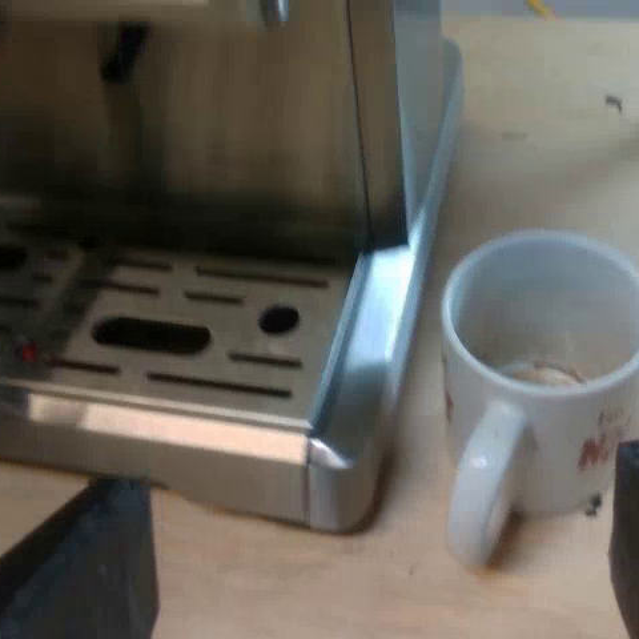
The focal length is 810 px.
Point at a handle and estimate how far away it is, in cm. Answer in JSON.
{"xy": [490, 471], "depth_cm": 28.9}
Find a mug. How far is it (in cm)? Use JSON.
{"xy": [549, 316], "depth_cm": 36.7}
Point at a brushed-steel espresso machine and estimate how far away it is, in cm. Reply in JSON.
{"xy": [185, 196], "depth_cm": 41.7}
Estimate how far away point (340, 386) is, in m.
0.348
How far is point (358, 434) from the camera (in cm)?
33.6
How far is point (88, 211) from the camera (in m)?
0.427
